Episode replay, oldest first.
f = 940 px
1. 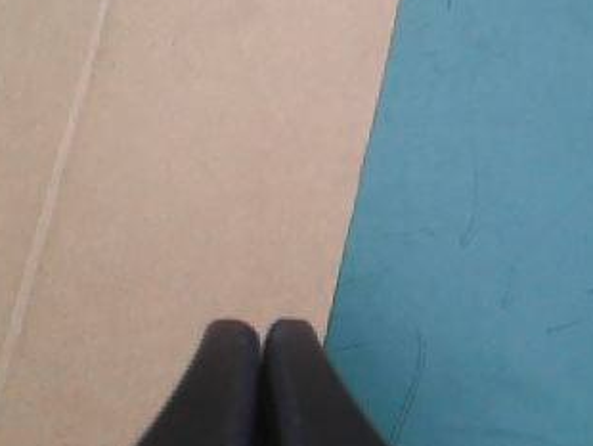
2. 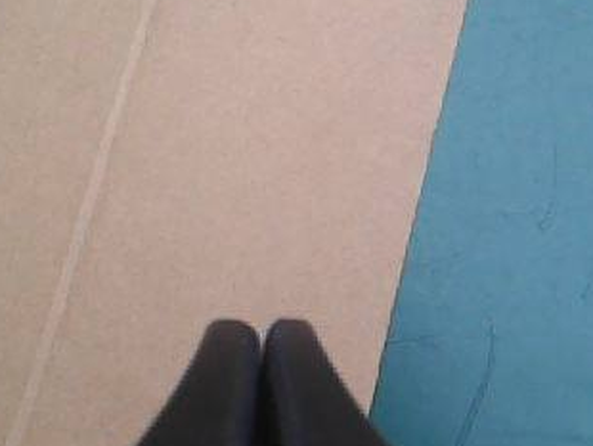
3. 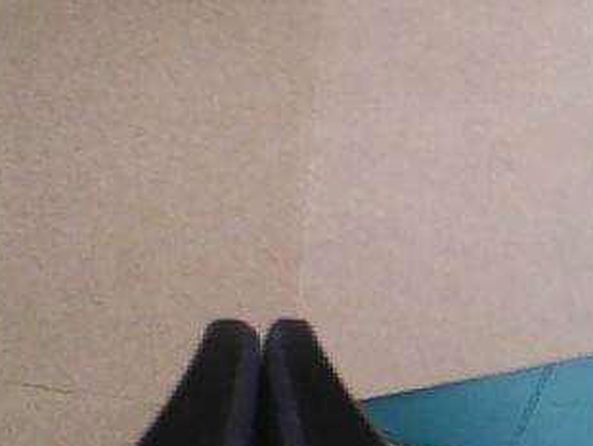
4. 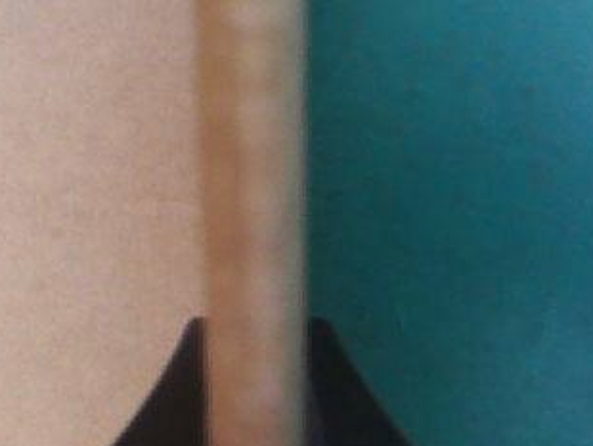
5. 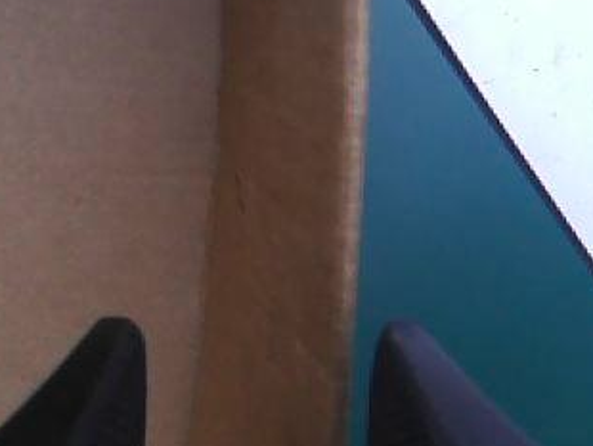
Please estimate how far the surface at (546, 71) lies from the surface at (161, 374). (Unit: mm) 126 mm.
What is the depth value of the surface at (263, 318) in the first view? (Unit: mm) 302 mm.
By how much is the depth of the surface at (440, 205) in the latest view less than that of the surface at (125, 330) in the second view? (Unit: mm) 39 mm.
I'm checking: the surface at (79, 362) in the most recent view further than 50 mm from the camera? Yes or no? Yes.
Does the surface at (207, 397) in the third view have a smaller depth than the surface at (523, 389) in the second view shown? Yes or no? Yes.
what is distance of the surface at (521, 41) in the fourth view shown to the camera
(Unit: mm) 138 mm.
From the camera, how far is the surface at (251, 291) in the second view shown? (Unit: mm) 286 mm.
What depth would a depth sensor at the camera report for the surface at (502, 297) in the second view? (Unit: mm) 286 mm.
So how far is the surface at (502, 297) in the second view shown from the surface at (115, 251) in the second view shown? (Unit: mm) 116 mm.
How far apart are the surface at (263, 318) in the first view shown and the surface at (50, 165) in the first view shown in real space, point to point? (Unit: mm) 86 mm.
